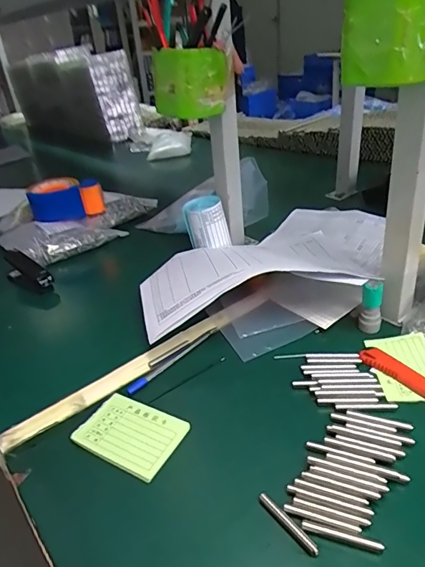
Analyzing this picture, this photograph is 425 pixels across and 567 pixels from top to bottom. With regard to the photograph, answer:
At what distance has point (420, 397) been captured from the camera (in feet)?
1.463

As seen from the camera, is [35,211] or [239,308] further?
[35,211]

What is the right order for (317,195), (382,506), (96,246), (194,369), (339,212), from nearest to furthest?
(382,506) → (194,369) → (339,212) → (96,246) → (317,195)

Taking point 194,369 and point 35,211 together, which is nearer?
point 194,369

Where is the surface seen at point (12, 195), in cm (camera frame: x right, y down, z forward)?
(-52.1, -22.8, 115.3)

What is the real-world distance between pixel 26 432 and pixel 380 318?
41.8 centimetres

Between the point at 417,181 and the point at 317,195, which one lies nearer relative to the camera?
the point at 417,181

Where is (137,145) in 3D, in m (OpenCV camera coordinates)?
(-0.295, -0.539, 1.731)

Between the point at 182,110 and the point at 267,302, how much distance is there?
28.1 centimetres

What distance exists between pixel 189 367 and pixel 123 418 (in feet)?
0.324

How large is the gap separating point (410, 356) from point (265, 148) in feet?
3.589

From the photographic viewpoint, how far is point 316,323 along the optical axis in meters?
0.546

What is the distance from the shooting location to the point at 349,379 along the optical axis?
464 mm

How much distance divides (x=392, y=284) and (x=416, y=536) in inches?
10.62

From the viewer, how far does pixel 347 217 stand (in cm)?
75.6

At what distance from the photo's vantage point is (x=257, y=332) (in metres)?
0.552

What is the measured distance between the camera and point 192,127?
1.670 meters

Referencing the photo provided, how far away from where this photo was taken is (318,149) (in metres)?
1.262

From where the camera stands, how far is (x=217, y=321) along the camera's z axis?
1.914ft

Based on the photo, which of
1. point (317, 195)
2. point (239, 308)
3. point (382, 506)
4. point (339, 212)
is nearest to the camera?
point (382, 506)

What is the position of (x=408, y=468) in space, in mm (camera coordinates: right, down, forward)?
(165, 156, 372)

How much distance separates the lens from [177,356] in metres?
0.534

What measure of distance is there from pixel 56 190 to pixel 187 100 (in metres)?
0.408
